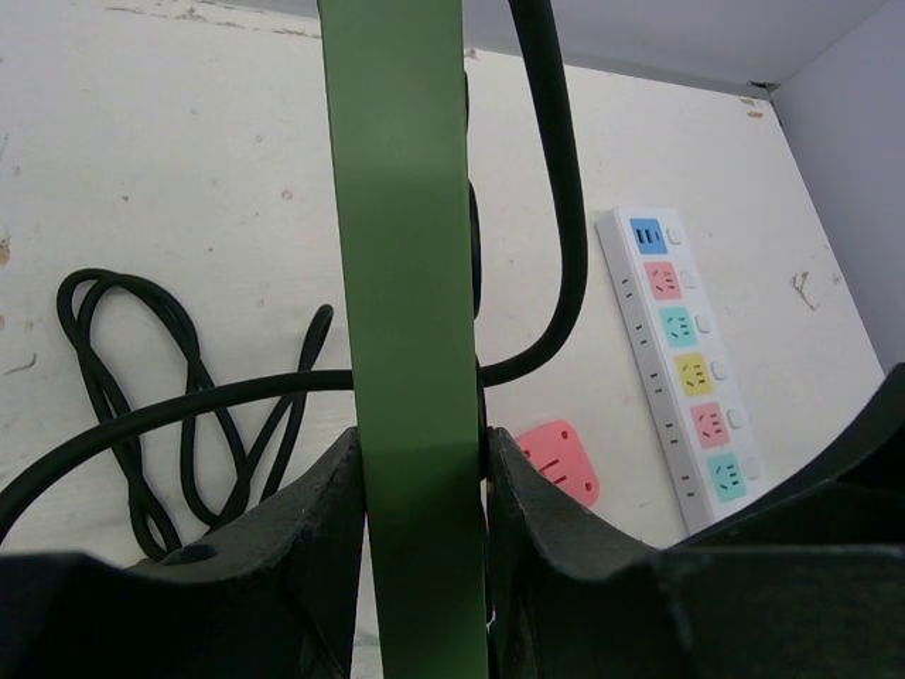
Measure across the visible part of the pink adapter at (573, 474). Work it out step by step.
True span ≈ 6.8 cm
Endpoints: (539, 426), (594, 503)
Span in pixels = √((594 - 539)² + (503 - 426)²) = 95 px
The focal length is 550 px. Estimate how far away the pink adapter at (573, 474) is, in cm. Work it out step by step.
Depth = focal length × true span / span in pixels = 550 × 6.8 / 95 = 39.4 cm
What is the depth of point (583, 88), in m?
0.556
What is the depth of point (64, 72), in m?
0.343
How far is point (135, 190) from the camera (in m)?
0.338
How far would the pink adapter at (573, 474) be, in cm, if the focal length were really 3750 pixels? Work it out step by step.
Depth = focal length × true span / span in pixels = 3750 × 6.8 / 95 = 268.4 cm
